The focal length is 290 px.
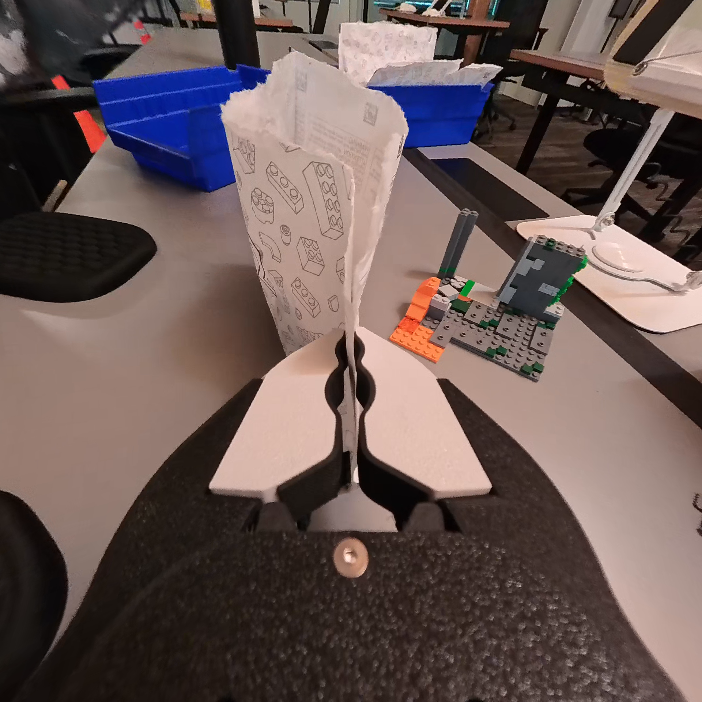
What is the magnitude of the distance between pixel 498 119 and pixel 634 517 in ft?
16.31

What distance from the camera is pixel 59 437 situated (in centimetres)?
20.3

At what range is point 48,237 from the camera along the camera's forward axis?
318mm

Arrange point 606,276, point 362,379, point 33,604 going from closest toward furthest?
1. point 362,379
2. point 33,604
3. point 606,276

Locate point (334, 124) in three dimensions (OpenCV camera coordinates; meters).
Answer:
(-0.007, -0.097, 0.126)

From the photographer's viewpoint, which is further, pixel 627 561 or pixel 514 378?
pixel 514 378

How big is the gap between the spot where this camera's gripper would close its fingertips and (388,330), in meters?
0.15

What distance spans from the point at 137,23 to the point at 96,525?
19.443 feet

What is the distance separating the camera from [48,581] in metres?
0.15

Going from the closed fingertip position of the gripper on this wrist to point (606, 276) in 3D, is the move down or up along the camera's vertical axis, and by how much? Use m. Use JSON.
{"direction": "up", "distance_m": 0.082}

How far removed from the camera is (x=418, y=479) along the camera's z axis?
66 mm

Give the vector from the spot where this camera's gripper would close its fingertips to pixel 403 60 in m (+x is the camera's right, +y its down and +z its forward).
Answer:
(0.111, -0.604, 0.476)

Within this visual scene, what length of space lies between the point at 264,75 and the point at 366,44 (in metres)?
0.23

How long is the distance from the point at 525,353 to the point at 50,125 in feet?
3.48

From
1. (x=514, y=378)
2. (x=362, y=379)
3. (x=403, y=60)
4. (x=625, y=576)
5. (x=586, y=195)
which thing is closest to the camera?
(x=362, y=379)

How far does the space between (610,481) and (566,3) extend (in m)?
6.00

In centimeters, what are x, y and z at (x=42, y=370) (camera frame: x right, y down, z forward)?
(-24.6, 1.6, 23.5)

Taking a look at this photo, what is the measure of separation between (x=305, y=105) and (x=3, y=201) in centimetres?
103.9

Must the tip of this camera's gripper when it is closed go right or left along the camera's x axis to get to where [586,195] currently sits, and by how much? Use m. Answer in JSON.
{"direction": "right", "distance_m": 1.693}

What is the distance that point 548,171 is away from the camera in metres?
2.64

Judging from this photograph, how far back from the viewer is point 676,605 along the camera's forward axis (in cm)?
16.2

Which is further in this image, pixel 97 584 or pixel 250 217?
pixel 250 217

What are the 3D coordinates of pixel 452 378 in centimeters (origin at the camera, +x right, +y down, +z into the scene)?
(8.7, 2.4, 25.2)

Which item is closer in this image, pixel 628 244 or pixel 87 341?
pixel 87 341

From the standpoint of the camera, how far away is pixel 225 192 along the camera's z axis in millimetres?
452

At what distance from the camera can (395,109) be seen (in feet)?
0.34

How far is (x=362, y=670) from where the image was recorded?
3.9 centimetres
